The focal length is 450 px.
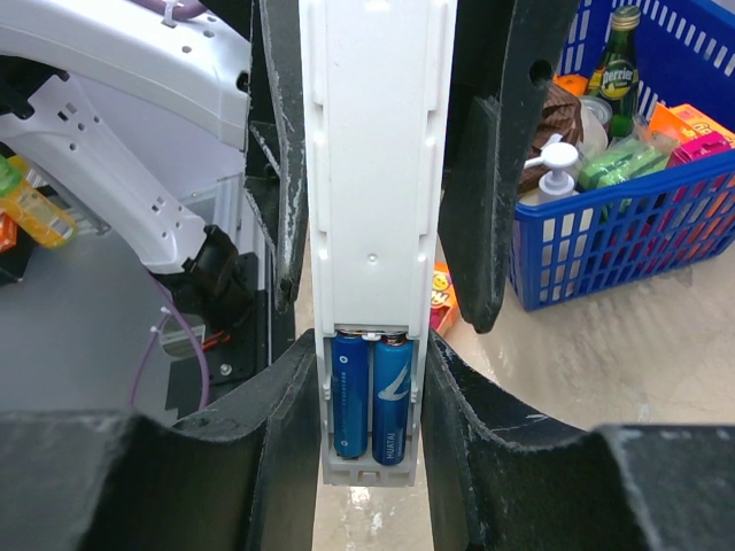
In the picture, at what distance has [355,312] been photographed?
0.111 meters

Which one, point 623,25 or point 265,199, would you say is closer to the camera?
point 265,199

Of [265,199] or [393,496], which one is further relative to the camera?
[393,496]

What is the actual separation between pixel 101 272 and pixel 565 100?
699 millimetres

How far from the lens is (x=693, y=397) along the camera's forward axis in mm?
426

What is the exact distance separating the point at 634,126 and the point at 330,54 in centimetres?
59.9

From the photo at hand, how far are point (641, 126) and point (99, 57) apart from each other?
45.9 centimetres

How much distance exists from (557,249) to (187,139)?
593mm

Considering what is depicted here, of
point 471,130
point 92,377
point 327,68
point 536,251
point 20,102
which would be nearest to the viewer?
point 327,68

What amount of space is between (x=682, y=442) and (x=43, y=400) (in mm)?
742

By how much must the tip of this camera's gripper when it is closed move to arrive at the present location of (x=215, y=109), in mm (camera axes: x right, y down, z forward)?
(-96, -123, 123)

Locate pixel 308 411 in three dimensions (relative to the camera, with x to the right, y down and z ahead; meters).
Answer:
(-0.012, 0.023, 0.080)

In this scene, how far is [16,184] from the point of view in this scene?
2.259ft

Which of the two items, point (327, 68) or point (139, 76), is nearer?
point (327, 68)

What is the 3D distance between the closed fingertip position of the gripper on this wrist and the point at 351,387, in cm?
5.7

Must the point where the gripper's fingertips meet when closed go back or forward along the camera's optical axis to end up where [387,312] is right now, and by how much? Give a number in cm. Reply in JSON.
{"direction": "back", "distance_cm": 3.8}

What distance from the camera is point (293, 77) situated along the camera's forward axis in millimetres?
119

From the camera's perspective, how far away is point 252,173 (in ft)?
0.557

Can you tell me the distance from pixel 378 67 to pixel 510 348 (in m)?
0.450

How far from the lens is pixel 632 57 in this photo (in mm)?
510

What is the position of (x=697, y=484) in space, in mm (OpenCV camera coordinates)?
(22, 14, 31)

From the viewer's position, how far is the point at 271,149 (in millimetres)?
164

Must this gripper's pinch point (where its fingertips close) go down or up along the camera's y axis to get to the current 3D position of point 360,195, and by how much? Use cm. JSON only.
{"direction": "up", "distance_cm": 3.7}

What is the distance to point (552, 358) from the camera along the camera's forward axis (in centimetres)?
47.9

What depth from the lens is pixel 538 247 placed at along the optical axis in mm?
397

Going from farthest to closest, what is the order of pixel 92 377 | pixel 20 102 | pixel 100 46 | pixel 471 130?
pixel 92 377
pixel 20 102
pixel 100 46
pixel 471 130

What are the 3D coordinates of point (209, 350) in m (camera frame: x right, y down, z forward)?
(-0.212, 0.087, 0.573)
